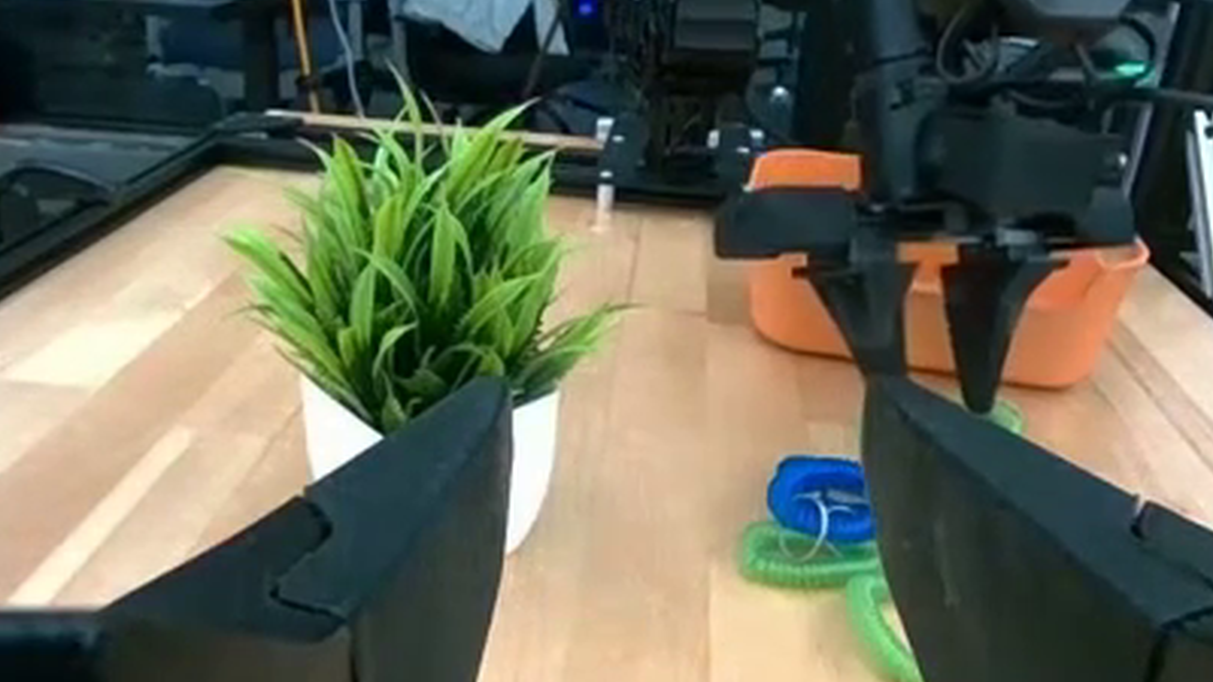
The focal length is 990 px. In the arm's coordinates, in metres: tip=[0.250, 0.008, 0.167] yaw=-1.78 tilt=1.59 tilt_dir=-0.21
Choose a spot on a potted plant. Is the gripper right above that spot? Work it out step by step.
Potted plant: at (404, 289)
Where the gripper would land: below the image
Error right in the image ≈ -0.066 m
Error up in the image ≈ 0.176 m
Image right, in the arm's axes = (cos(yaw), sin(yaw)) = (cos(-1.78), sin(-1.78)) = (-0.208, -0.978)
Image up, in the arm's axes = (-sin(yaw), cos(yaw)) = (0.978, -0.208)
Move = error right × image right + error up × image up = -0.066 × (-0.208, -0.978) + 0.176 × (0.978, -0.208) = (0.186, 0.028) m
Target = tip + move = (0.250, 0.008) + (0.186, 0.028) = (0.436, 0.036) m
Distance to move = √(0.186² + 0.028²) = 0.188 m
Lined up (within 0.02 m)? 0.188 ≥ 0.02, so no
